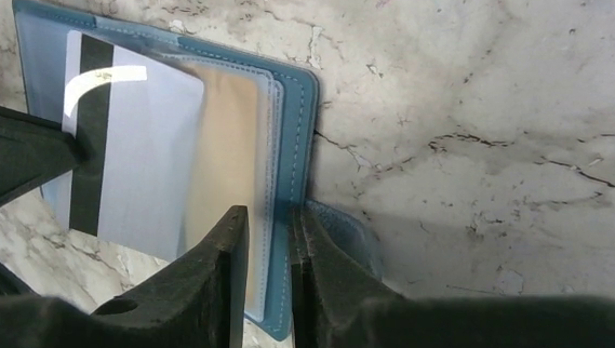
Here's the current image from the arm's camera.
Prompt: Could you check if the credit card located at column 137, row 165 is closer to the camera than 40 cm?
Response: yes

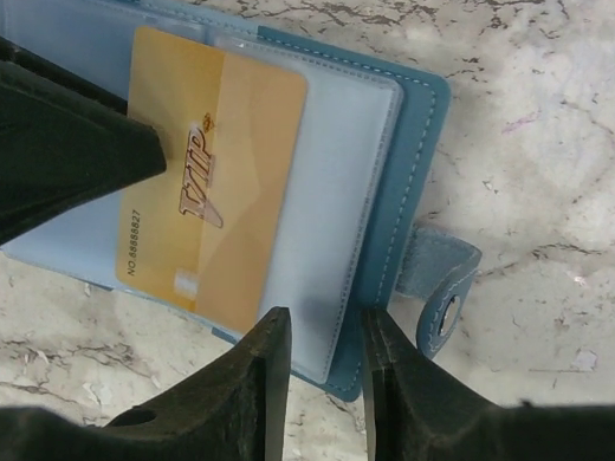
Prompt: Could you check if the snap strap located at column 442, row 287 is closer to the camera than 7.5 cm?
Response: no

